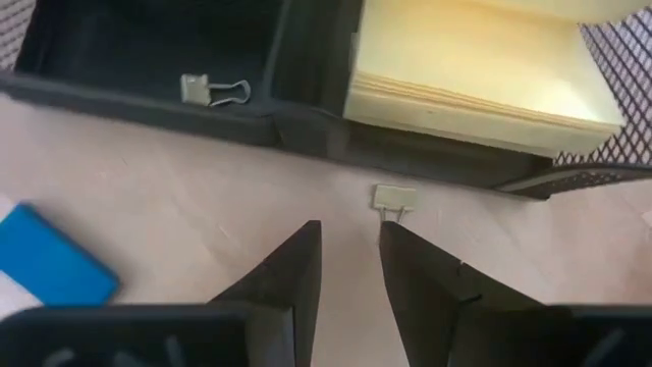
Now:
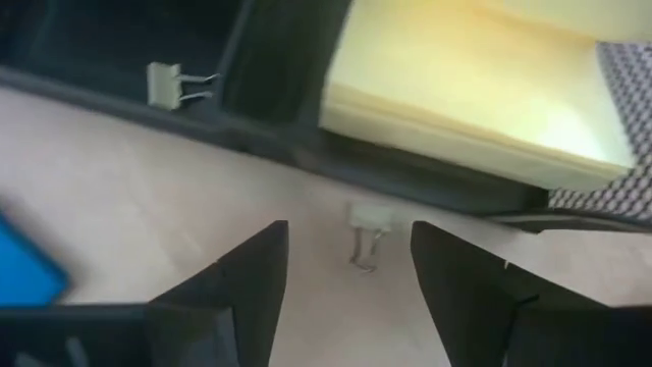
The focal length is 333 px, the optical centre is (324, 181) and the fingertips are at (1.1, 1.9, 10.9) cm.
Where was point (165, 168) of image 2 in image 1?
[200, 170]
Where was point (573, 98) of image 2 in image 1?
[564, 72]
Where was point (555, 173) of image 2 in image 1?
[558, 138]
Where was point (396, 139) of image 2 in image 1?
[414, 121]
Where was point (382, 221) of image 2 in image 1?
[404, 202]
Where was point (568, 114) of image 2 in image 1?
[562, 86]
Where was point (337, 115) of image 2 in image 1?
[360, 103]
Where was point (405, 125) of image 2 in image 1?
[422, 106]
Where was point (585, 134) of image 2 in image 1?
[579, 101]
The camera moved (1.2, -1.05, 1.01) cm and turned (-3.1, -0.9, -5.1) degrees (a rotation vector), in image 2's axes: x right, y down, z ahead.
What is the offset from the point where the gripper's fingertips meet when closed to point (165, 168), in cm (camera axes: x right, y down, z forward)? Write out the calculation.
In image 1: (200, 170)
Lens distortion: small
With the camera's turn undone = (200, 170) rotated by (3.1, 0.9, 5.1) degrees = (208, 141)
Parallax in x = 208 - 165 = 43 px
Pixels from centre = 208 - 324 = -116 px
Depth = (focal length * move right - pixels from centre * move ahead) / parallax = (333 * 1.2 - (-116) * 1.01) / 43 = (399.6 - (-117.16)) / 43 = 516.76 / 43 = 12.0 cm
Right of the camera = (x - centre x) * depth / focal length = (165 - 324) * 12.0 / 333 = -5.7 cm
Down from the camera = (y - centre y) * depth / focal length = (168 - 181) * 12.0 / 333 = -0.5 cm
Offset = (right, down, depth) - fingertips = (-5.7, -0.5, 12.0) - (1.1, 1.9, 10.9) = (-6.8, -2.4, 1.1) cm
Between the fingers? no
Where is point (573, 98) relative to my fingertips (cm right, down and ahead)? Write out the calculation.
In image 1: (564, 72)
Lens distortion: small
With the camera's turn undone = (564, 72) rotated by (3.1, 0.9, 5.1) degrees = (586, 73)
Parallax in y = 73 - 98 = -25 px
Pixels from centre = 73 - 181 = -108 px
Depth = (focal length * move down - pixels from centre * move ahead) / parallax = (333 * (-1.05) - (-108) * 1.01) / (-25) = (-349.65 - (-109.08)) / (-25) = -240.57 / (-25) = 9.6 cm
Right of the camera = (x - centre x) * depth / focal length = (573 - 324) * 9.6 / 333 = 7.2 cm
Down from the camera = (y - centre y) * depth / focal length = (98 - 181) * 9.6 / 333 = -2.4 cm
Offset = (right, down, depth) - fingertips = (7.2, -2.4, 9.6) - (1.1, 1.9, 10.9) = (6.1, -4.3, -1.3) cm
Between the fingers? no
